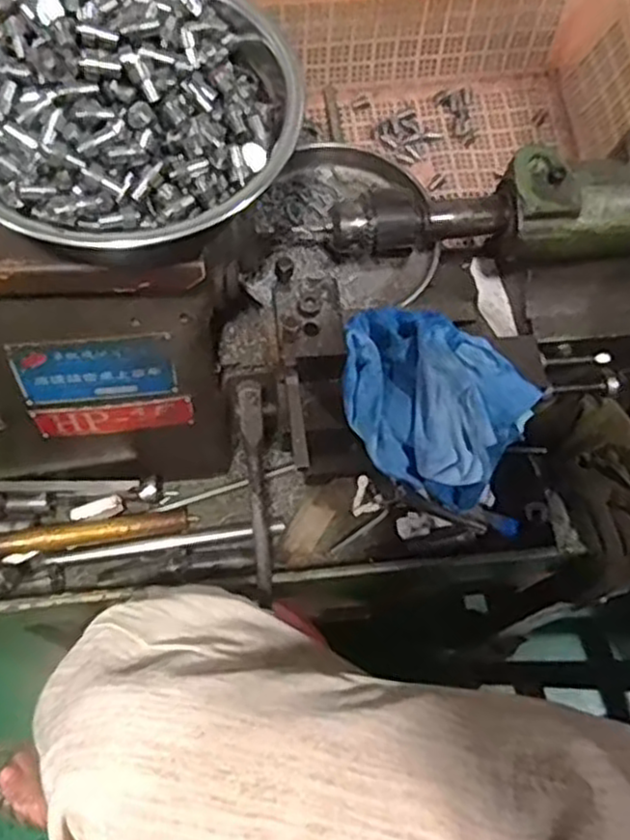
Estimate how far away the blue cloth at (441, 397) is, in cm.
43.6
